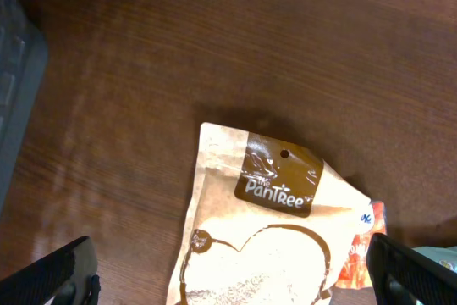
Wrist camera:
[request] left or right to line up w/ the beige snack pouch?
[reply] right
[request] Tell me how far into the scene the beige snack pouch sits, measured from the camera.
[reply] 9.7 inches
